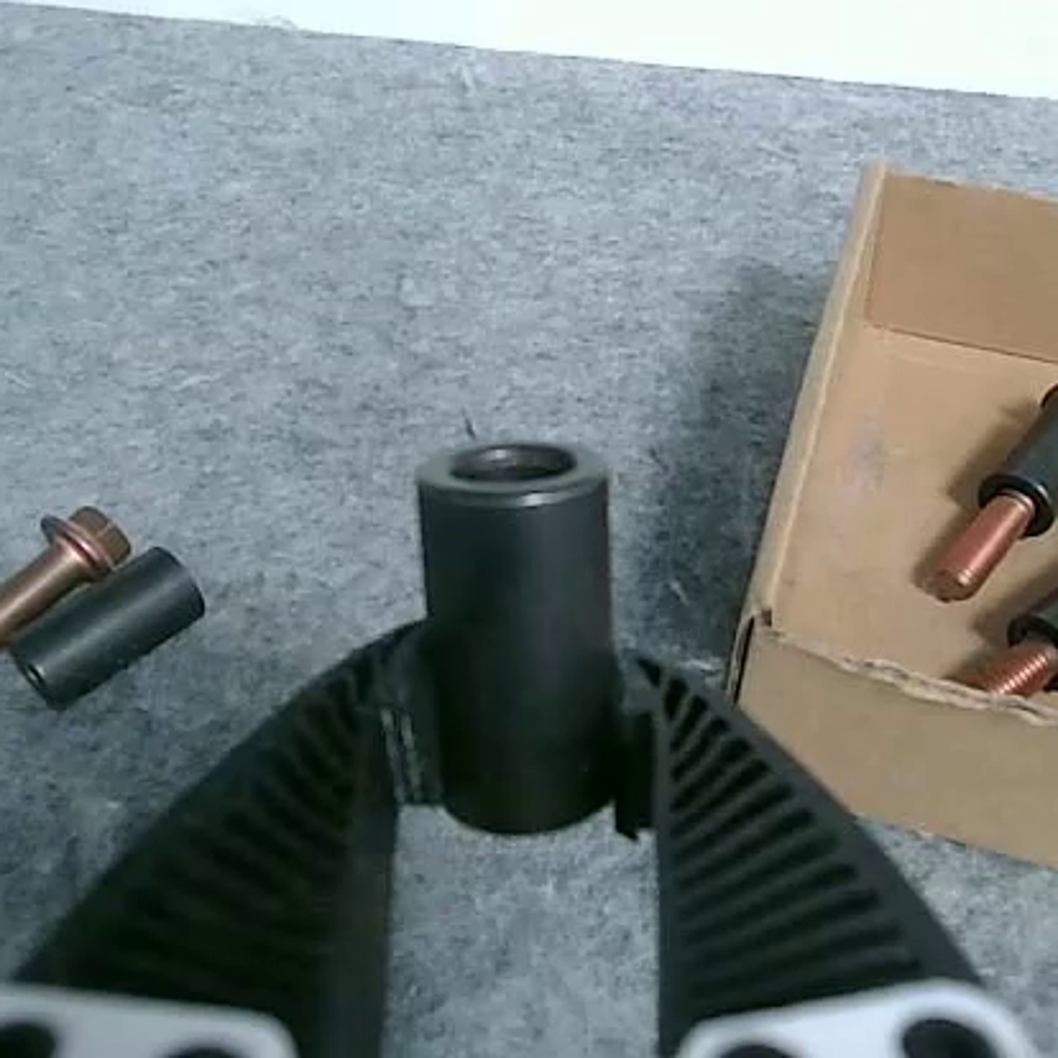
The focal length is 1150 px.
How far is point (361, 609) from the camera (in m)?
0.245
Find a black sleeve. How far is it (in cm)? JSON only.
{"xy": [512, 601], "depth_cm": 11.2}
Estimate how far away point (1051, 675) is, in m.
0.228
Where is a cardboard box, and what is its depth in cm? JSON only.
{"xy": [1018, 765], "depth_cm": 18.8}
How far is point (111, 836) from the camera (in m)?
0.206
